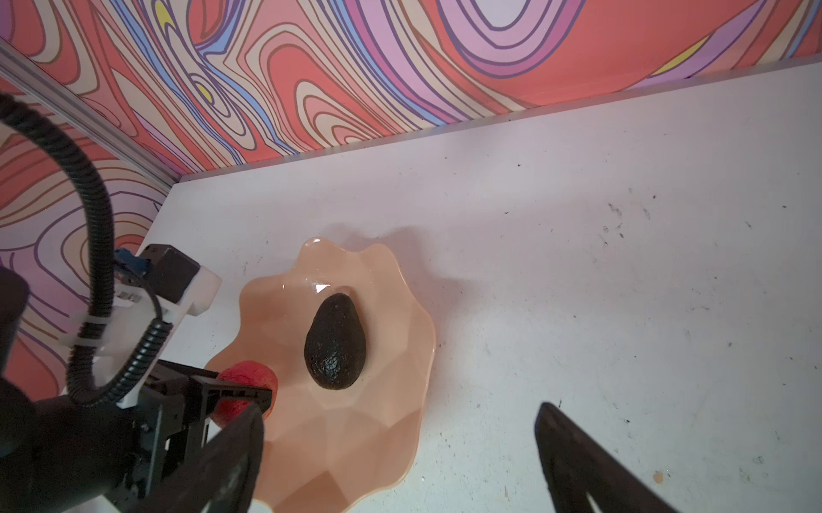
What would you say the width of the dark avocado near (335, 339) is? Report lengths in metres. About 0.062 m, judging by the image.
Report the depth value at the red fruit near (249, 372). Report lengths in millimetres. I'd say 261 mm.
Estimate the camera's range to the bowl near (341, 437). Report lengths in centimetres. Roughly 28.7 cm.
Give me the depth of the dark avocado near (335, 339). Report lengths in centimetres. The depth is 28.6 cm.
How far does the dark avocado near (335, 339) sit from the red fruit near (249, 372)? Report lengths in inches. That's roughly 3.1 in.
